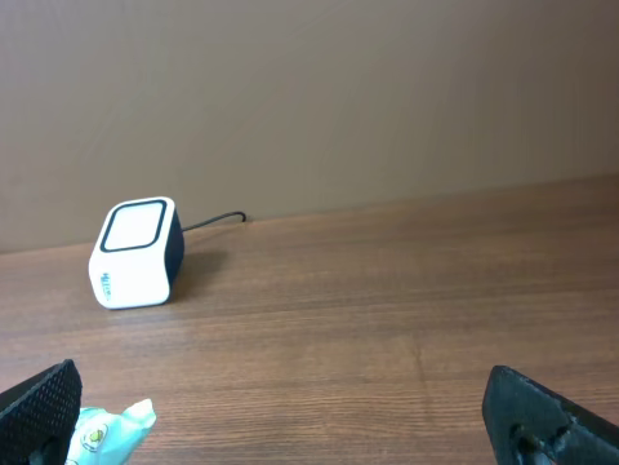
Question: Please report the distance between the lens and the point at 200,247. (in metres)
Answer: roughly 0.580 metres

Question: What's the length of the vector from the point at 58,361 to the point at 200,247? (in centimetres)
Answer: roughly 23.3 centimetres

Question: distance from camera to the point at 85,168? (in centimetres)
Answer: roughly 60.3 centimetres

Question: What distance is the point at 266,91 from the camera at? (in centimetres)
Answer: roughly 55.6 centimetres

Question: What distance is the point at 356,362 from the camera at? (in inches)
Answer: roughly 13.8 inches

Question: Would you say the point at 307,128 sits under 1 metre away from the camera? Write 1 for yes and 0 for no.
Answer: 1

